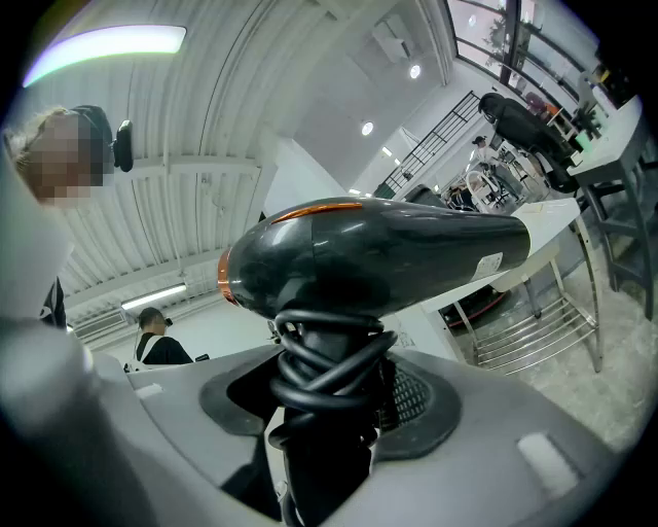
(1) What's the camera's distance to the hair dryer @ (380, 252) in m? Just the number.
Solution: 0.08
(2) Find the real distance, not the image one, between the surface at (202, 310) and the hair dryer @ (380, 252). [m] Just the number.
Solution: 4.47
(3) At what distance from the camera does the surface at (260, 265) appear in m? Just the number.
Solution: 0.09
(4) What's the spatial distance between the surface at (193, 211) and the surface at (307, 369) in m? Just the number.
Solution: 2.44
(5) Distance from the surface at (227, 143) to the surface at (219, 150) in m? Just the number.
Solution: 0.12
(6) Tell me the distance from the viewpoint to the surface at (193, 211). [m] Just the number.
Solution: 1.60
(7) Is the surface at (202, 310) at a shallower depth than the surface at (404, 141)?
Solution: yes
